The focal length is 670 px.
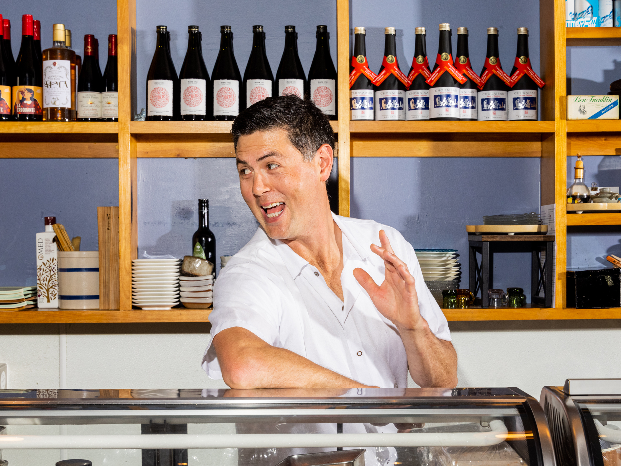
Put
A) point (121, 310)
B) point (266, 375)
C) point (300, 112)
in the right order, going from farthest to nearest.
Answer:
point (121, 310) → point (300, 112) → point (266, 375)

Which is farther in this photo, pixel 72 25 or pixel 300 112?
pixel 72 25

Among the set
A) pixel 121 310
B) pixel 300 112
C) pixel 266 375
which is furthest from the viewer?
pixel 121 310

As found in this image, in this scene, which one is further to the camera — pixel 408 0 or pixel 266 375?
pixel 408 0

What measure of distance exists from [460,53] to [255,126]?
0.96m

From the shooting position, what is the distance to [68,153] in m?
2.27

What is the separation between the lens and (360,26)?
7.61 ft

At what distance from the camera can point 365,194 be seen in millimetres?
2312

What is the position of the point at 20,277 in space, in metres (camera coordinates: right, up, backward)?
(-1.00, -0.15, -2.30)

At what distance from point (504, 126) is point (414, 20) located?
21.0 inches

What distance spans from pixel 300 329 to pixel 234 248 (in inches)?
33.6

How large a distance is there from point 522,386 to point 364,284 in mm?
1262

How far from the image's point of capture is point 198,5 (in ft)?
7.54

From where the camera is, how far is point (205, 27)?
2.30 metres

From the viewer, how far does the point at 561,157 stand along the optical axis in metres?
2.06

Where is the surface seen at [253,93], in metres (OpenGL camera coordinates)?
(-0.18, 0.43, -2.07)

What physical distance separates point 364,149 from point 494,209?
50 centimetres

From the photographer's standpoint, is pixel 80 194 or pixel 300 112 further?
pixel 80 194

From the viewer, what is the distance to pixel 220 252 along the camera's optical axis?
229cm

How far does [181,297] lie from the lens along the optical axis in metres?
2.06

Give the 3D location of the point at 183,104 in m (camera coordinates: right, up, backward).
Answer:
(-0.39, 0.39, -2.07)

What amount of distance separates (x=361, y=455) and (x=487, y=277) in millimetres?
1278

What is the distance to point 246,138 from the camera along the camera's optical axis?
60.5 inches
